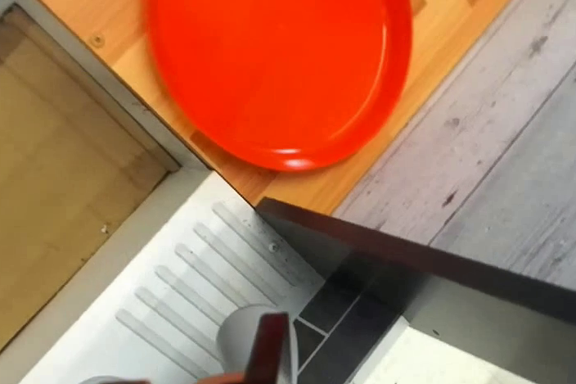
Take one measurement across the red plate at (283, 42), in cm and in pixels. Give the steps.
Actual size ≈ 16.5 cm
Opposite edges: (159, 70), (407, 70)
Size in the image = 407 − 159 = 248 px
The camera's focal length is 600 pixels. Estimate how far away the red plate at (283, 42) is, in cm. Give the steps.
Depth = focal length × actual size / size in the image = 600 × 16.5 / 248 = 39.9 cm
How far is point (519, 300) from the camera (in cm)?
20.8
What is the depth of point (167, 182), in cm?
46.6
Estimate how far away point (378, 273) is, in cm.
31.0
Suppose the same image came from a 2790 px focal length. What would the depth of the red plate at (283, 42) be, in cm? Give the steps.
Depth = focal length × actual size / size in the image = 2790 × 16.5 / 248 = 185.6 cm
